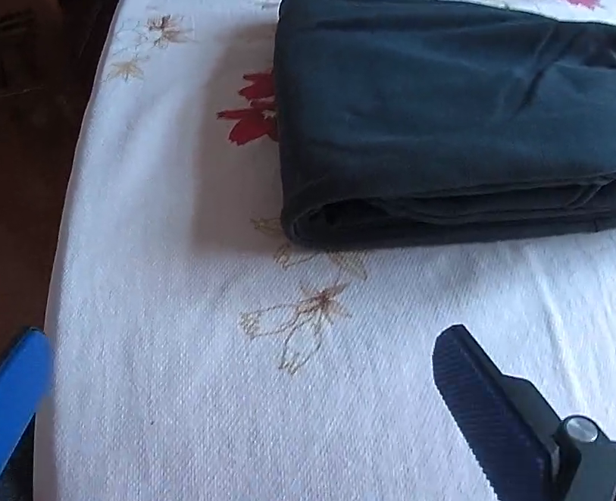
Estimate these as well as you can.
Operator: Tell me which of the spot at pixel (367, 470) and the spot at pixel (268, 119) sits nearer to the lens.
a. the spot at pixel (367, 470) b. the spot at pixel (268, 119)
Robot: a
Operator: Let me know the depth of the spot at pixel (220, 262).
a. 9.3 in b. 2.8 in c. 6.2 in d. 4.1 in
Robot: a
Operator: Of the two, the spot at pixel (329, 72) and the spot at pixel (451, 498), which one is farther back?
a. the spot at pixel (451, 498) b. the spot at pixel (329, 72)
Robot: b
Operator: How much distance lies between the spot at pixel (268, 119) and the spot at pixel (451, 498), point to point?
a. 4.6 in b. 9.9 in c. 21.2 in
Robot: b
